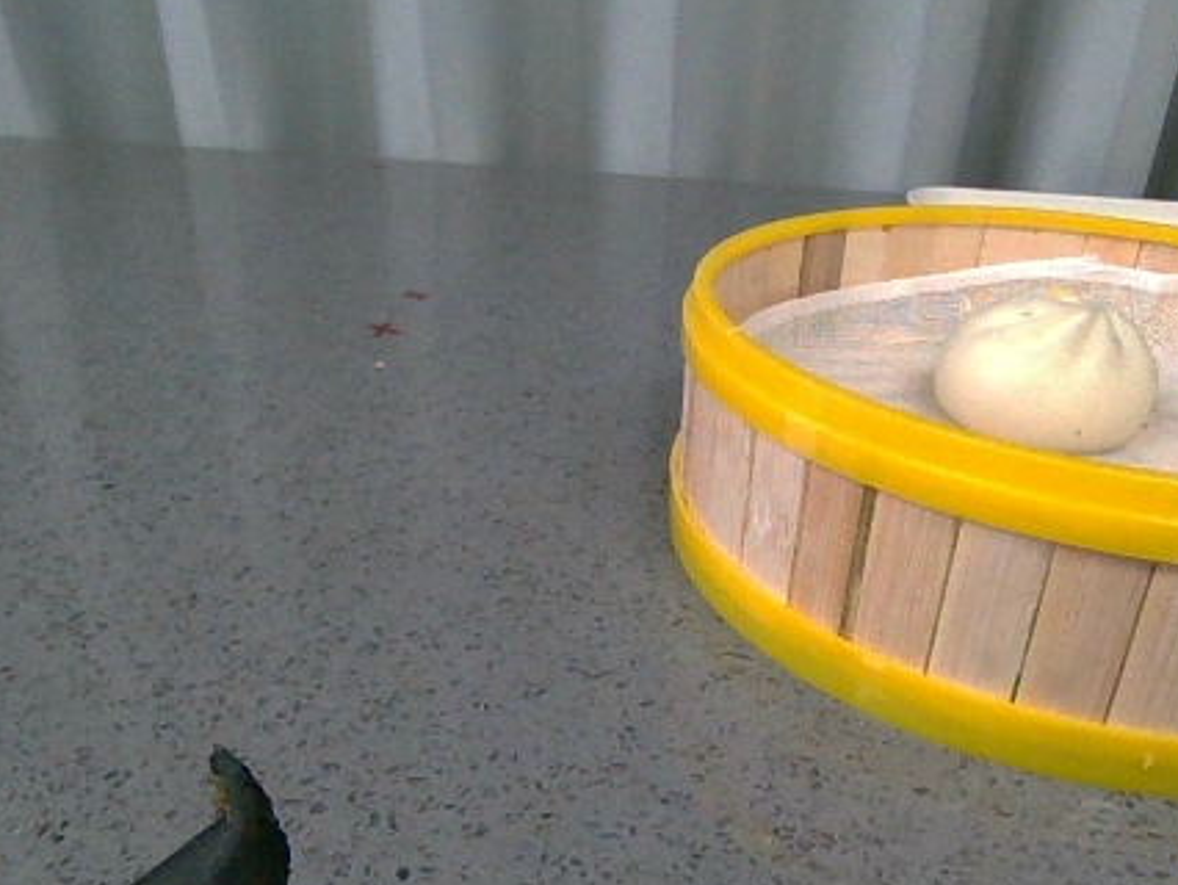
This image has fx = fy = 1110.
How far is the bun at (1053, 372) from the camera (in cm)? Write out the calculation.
Actual size ≈ 5.8 cm
Endpoints: (944, 351), (1156, 393)
Apparent size = sqrt((1156 - 944)^2 + (393 - 351)^2) = 216 px
Depth = focal length * actual size / apparent size = 1110 * 5.8 / 216 = 29.8 cm
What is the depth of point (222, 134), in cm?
72.7
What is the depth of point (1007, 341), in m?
0.29
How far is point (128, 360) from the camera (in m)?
0.40
